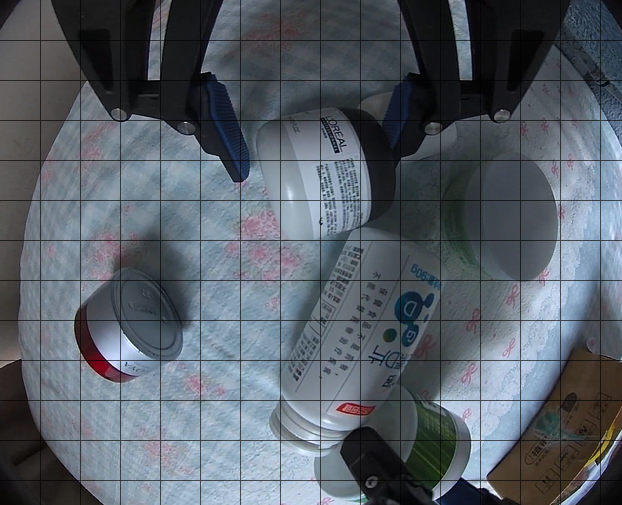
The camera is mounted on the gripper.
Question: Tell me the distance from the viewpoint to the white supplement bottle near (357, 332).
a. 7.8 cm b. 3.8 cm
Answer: a

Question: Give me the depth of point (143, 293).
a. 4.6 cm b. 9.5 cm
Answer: b

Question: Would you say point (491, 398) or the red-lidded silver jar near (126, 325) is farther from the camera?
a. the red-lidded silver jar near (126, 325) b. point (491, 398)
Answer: b

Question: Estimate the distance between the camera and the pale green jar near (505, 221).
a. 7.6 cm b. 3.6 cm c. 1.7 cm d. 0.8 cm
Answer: a

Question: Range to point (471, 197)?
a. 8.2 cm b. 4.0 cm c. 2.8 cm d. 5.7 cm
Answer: a

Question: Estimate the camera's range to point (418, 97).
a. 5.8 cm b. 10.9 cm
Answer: a

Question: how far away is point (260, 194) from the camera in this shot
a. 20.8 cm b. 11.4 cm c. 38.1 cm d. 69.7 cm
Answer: b

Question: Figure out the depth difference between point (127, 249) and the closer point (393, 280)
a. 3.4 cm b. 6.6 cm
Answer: a

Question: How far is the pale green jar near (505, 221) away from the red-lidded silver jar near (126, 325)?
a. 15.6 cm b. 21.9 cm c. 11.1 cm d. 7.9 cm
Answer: a

